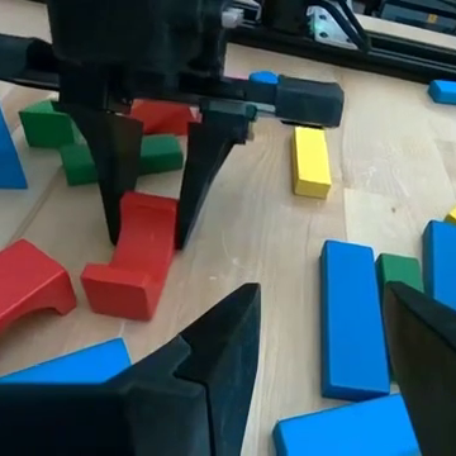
> In the approach direction, what's the distance between the fingertips and the long blue block at pixel x=356, y=380? Reply in plain English.
In the pointing direction, the distance still to close between the jaws and the long blue block at pixel x=356, y=380 is 5.7 centimeters.
> Am I, at my fingertips, closer than 16 centimeters to the green block at pixel x=48, y=127? True or false?
False.
> Determine if the long blue block at pixel x=356, y=380 is positioned left of the end effector. True or false?
False.
